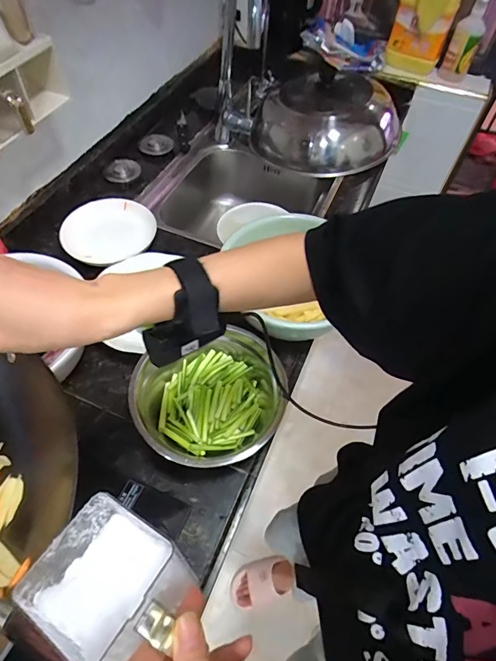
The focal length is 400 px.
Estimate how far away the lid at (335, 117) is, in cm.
108.5
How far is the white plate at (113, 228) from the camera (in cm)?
79.0
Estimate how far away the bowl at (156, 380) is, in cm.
57.7
